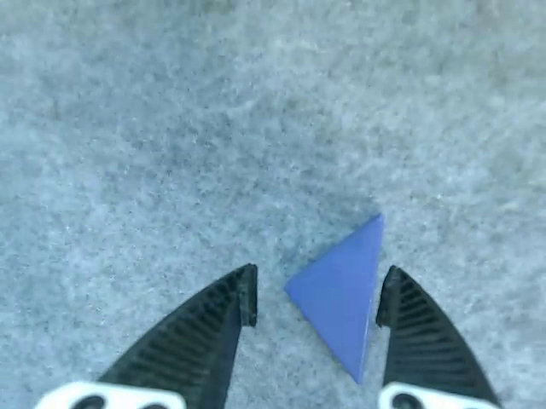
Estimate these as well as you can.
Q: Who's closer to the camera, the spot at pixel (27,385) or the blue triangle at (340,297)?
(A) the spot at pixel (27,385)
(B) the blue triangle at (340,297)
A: (B) the blue triangle at (340,297)
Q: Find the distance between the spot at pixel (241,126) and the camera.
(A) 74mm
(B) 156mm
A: (B) 156mm
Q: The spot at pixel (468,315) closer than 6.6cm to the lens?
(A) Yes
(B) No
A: (B) No
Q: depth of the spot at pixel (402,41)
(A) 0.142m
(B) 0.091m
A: (A) 0.142m
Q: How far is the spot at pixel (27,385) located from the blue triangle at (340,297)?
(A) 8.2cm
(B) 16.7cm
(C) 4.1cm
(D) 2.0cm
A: (B) 16.7cm
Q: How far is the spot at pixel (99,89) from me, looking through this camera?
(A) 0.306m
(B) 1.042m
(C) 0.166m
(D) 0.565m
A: (C) 0.166m
